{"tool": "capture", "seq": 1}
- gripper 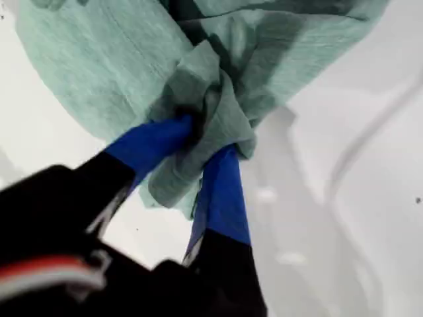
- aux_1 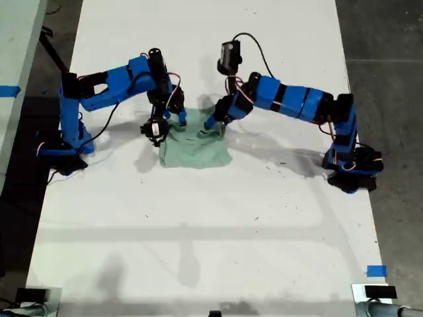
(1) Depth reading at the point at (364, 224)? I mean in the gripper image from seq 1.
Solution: about 174 mm
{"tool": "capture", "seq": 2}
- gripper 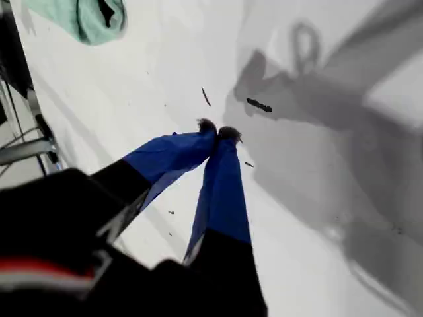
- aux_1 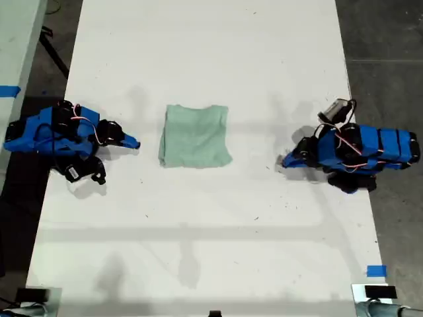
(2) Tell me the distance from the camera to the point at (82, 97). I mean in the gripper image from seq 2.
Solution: about 352 mm
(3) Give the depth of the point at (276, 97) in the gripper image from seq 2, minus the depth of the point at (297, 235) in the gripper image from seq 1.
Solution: -65 mm
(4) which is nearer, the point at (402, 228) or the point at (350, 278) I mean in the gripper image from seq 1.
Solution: the point at (402, 228)
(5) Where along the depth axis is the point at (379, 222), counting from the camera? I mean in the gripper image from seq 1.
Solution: about 170 mm
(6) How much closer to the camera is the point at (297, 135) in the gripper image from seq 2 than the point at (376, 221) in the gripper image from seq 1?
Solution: 41 mm
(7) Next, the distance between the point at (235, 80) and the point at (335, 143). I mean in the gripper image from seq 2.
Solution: about 55 mm
